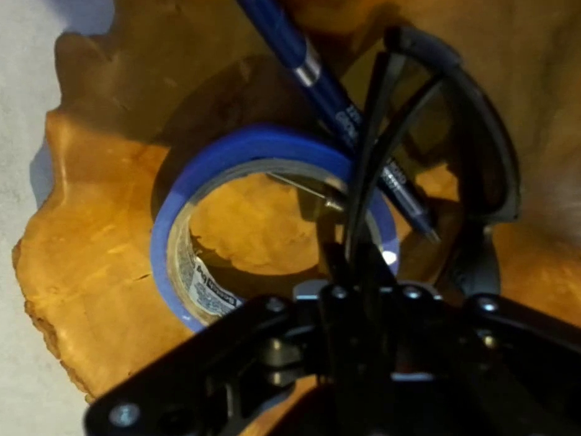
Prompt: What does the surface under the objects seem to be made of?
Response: It seems to be made of wood with a glossy finish.

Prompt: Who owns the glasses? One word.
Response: Unknown

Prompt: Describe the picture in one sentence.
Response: A black gripper is over a roll of blue tape, a blue pen and dark-framed glasses on a shiny brown surface with an irregular edge.

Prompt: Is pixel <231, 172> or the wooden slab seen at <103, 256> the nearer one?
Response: Pixel <231, 172>.

